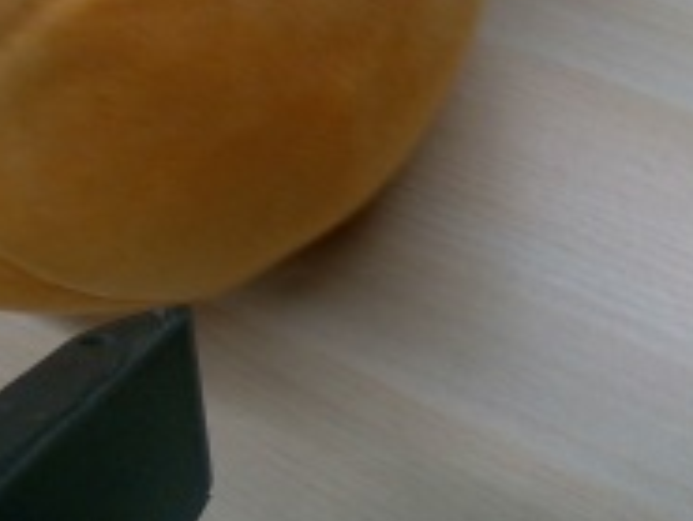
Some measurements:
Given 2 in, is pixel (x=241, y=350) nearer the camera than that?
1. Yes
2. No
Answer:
2
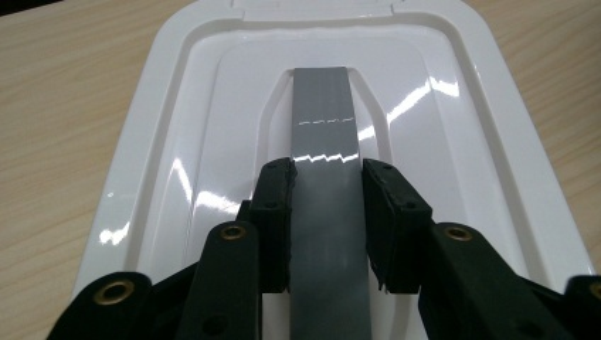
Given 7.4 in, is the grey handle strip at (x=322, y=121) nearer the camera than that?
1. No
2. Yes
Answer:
2
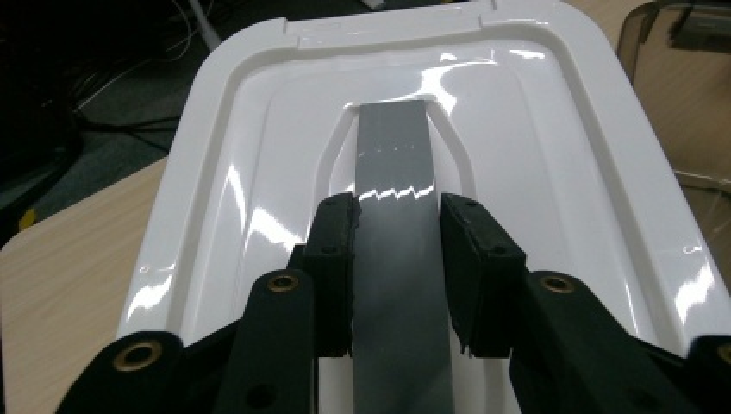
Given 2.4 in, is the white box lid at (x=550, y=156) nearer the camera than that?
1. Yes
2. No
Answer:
2
